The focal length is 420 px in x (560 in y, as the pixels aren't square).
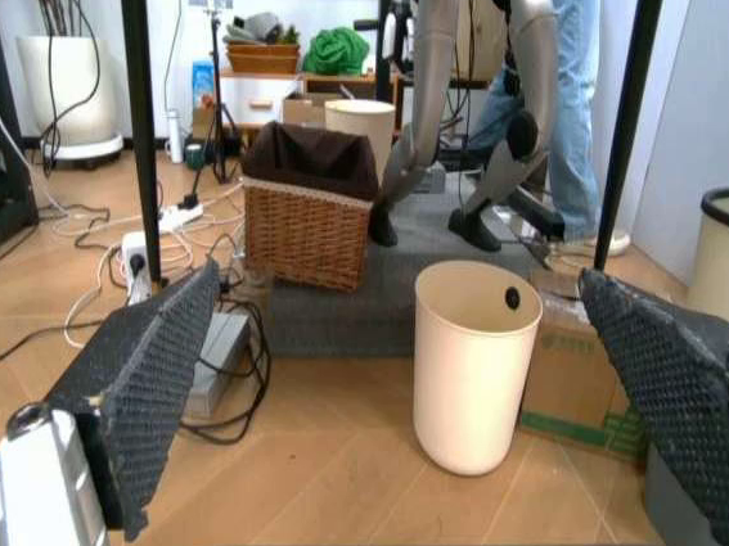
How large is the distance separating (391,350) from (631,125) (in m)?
0.718

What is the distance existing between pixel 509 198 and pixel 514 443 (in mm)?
984

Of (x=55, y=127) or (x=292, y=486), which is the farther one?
(x=55, y=127)

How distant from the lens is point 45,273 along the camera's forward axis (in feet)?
4.323

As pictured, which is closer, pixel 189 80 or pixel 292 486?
pixel 292 486

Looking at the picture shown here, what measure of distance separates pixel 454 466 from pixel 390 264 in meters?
0.525

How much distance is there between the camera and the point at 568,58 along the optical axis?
5.106 feet

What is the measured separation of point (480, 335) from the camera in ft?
2.192

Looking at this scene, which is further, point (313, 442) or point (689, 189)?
point (689, 189)

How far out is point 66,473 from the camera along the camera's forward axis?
6.2 cm

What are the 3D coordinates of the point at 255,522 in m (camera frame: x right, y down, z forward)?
(-0.187, 0.319, 0.705)

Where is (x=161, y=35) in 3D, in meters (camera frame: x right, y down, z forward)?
(-1.206, -1.060, 2.409)

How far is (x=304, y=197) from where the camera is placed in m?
0.978

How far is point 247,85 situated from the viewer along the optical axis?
7.414 ft

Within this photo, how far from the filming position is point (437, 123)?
105.6 centimetres

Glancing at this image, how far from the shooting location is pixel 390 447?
2.770ft

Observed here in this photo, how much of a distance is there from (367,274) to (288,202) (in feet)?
0.920
